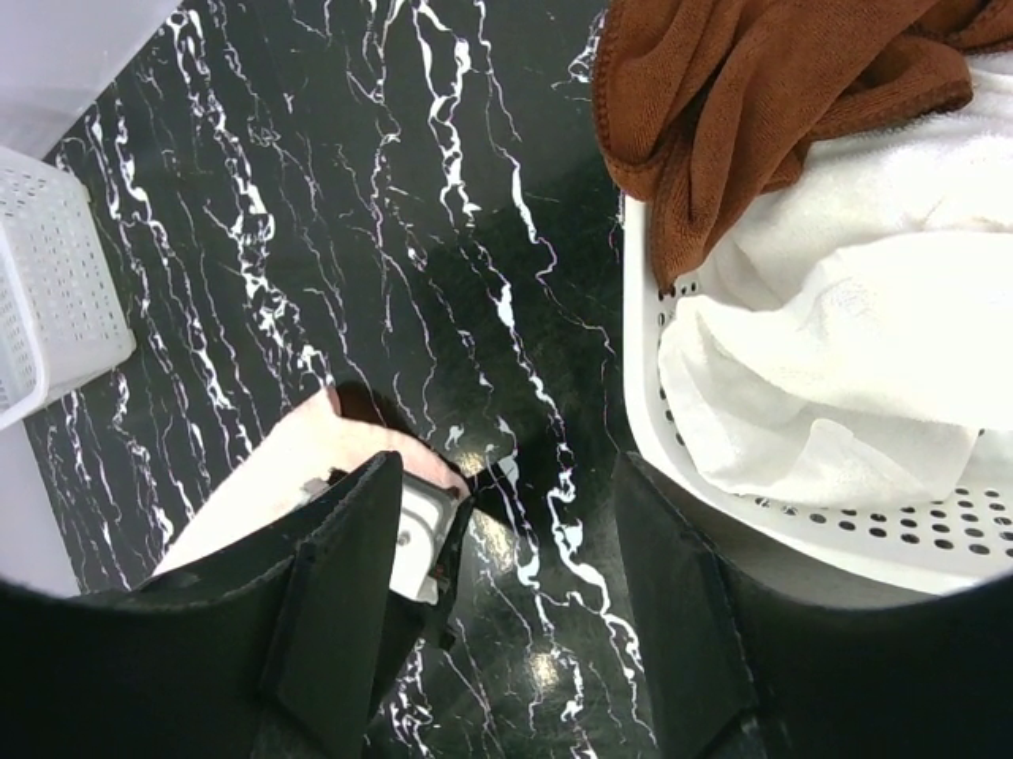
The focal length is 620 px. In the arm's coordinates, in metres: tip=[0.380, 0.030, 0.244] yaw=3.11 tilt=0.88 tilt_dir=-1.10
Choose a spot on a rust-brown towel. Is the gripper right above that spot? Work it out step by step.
Rust-brown towel: pixel (716, 90)
Going straight down, the gripper lands at: (682, 389)
Offset right in the image ≈ 0.016 m
Offset up in the image ≈ 0.124 m
Image right, in the arm's axes = (cos(yaw), sin(yaw)) = (cos(3.11), sin(3.11)) = (-1.000, 0.032)
Image up, in the arm's axes = (-sin(yaw), cos(yaw)) = (-0.032, -1.000)
Move = offset right · image right + offset up · image up = 0.016 · (-1.000, 0.032) + 0.124 · (-0.032, -1.000) = (-0.020, -0.123) m
Goal = tip + move = (0.380, 0.030) + (-0.020, -0.123) = (0.360, -0.093) m
Distance to move = √((-0.020)² + (-0.123)²) = 0.125 m
Lined up (within 0.02 m)? 0.125 ≥ 0.02, so no
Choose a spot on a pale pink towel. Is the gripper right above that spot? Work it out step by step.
Pale pink towel: pixel (314, 441)
Going straight down, the gripper lands at: (682, 389)
Offset right in the image ≈ -0.305 m
Offset up in the image ≈ -0.067 m
Image right, in the arm's axes = (cos(yaw), sin(yaw)) = (cos(3.11), sin(3.11)) = (-1.000, 0.032)
Image up, in the arm's axes = (-sin(yaw), cos(yaw)) = (-0.032, -1.000)
Move = offset right · image right + offset up · image up = -0.305 · (-1.000, 0.032) + (-0.067) · (-0.032, -1.000) = (0.307, 0.057) m
Goal = tip + move = (0.380, 0.030) + (0.307, 0.057) = (0.687, 0.087) m
Distance to move = √(0.307² + 0.057²) = 0.312 m
Lined up (within 0.02 m)? 0.312 ≥ 0.02, so no
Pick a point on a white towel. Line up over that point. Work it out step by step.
White towel: pixel (834, 372)
Going straight down, the gripper lands at: (682, 389)
Offset right in the image ≈ 0.062 m
Offset up in the image ≈ 0.009 m
Image right, in the arm's axes = (cos(yaw), sin(yaw)) = (cos(3.11), sin(3.11)) = (-1.000, 0.032)
Image up, in the arm's axes = (-sin(yaw), cos(yaw)) = (-0.032, -1.000)
Move = offset right · image right + offset up · image up = 0.062 · (-1.000, 0.032) + 0.009 · (-0.032, -1.000) = (-0.062, -0.007) m
Goal = tip + move = (0.380, 0.030) + (-0.062, -0.007) = (0.318, 0.023) m
Distance to move = √((-0.062)² + (-0.007)²) = 0.062 m
Lined up before the move (within 0.02 m)? 0.062 ≥ 0.02, so no
